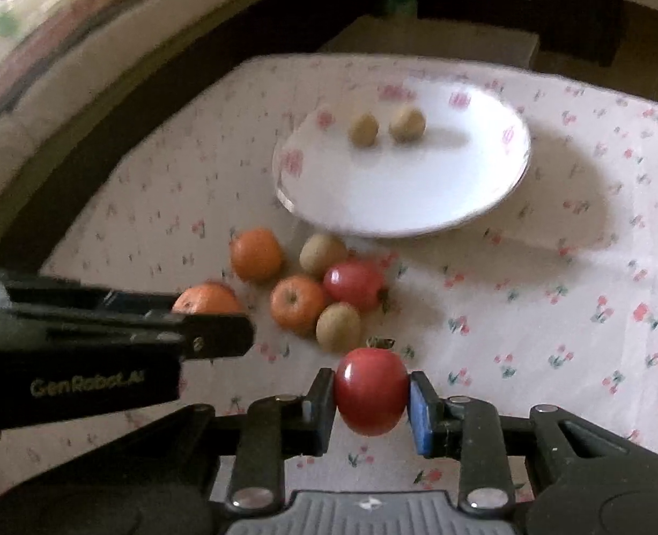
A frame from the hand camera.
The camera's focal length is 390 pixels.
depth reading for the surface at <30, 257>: 33.5 cm
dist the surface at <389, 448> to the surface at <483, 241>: 13.9 cm
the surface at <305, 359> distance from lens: 22.7 cm
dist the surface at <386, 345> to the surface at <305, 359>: 4.8 cm
